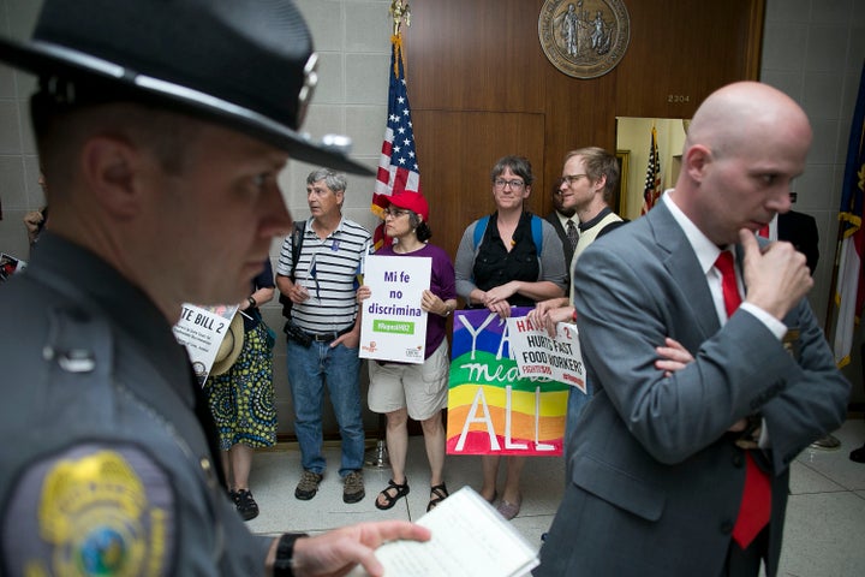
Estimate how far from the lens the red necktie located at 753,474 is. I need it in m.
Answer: Roughly 1.332 m
